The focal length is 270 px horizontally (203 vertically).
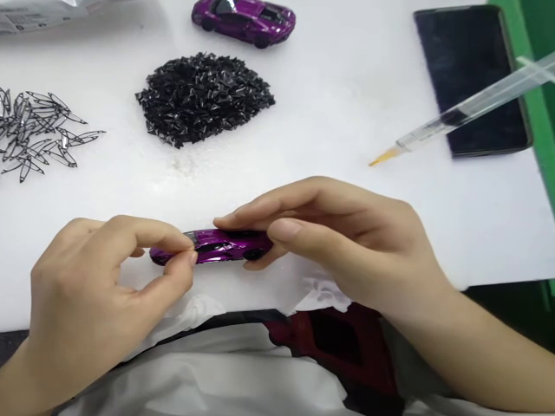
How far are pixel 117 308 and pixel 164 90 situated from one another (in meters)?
0.192

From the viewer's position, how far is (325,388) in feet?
0.971

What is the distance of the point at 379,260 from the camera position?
138 mm

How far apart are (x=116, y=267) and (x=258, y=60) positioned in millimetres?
232

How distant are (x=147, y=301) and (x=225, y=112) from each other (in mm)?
177

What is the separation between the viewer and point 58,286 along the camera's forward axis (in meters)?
0.080

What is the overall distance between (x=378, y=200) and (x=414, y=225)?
0.065ft

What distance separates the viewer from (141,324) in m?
0.108

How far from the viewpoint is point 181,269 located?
131 mm

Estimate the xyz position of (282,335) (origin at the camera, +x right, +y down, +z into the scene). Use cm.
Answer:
(0.9, 21.1, 35.5)

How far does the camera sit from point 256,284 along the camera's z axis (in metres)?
0.194

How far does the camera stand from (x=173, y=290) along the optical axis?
0.406ft

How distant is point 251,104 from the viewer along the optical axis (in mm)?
219

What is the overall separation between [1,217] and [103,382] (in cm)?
22.8

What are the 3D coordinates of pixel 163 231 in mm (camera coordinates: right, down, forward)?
(-48, 13, 115)

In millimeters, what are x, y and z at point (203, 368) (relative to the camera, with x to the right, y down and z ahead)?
(-63, 210, 244)

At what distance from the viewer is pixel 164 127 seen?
0.193 metres
